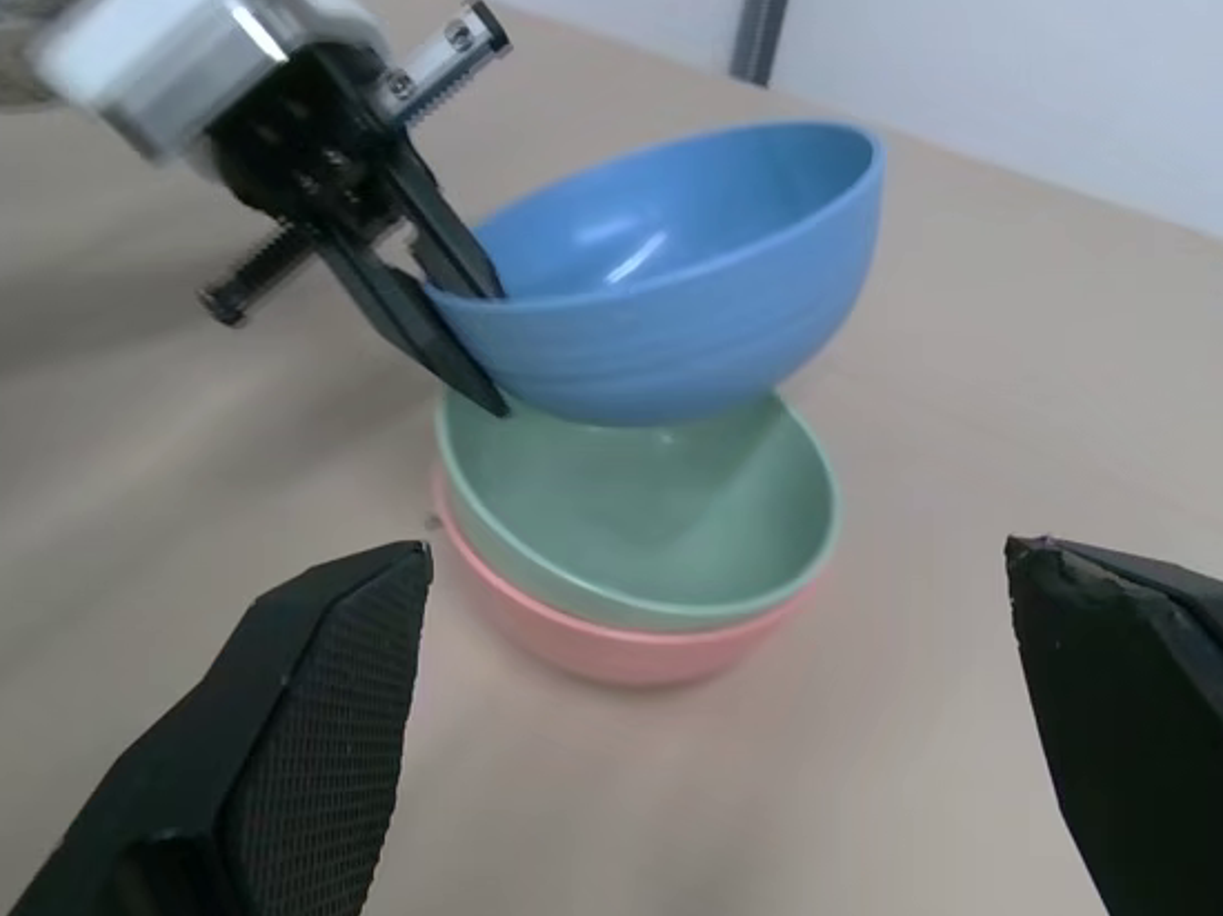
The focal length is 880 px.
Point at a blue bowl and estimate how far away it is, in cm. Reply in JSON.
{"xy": [641, 325], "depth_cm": 21.7}
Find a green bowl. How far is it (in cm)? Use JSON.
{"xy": [690, 525], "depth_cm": 32.1}
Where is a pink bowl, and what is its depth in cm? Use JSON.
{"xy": [605, 654], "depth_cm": 26.1}
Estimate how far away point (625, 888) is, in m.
0.247
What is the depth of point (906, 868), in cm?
26.2
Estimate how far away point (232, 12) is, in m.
0.184
